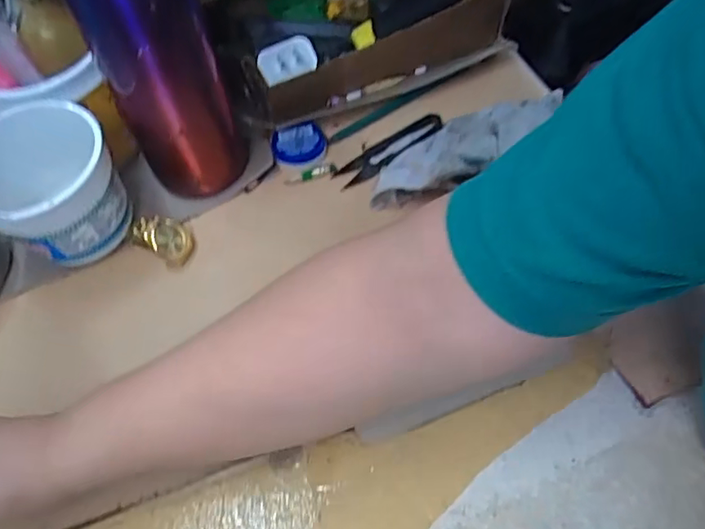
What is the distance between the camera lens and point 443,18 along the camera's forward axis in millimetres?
448

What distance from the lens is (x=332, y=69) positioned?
1.423ft

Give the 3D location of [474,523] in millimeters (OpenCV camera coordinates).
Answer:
(63, 134, 289)

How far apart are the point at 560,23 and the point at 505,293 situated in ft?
1.497

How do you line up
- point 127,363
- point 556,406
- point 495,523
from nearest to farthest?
point 495,523 < point 556,406 < point 127,363

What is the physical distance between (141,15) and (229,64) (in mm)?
135

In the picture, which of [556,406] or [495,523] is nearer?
[495,523]

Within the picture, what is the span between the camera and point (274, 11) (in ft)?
1.591

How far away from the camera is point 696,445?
0.298m

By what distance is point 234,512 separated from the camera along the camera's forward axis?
30.3 centimetres

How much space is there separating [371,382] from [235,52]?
0.305 meters

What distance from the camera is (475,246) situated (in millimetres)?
236

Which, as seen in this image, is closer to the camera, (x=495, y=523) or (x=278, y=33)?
(x=495, y=523)

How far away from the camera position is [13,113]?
382mm

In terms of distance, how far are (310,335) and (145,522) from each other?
0.486 feet

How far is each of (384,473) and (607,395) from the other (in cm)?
13.3

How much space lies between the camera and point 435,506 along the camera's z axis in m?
0.296

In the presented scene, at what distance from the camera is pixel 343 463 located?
0.314 m

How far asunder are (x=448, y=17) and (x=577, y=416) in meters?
0.314

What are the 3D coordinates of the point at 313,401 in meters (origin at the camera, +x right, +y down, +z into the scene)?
(-0.018, 0.063, 0.261)

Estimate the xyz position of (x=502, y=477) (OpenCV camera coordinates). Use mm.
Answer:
(81, 114, 302)

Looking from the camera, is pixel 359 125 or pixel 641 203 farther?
pixel 359 125

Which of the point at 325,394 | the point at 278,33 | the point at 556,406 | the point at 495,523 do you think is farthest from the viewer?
the point at 278,33
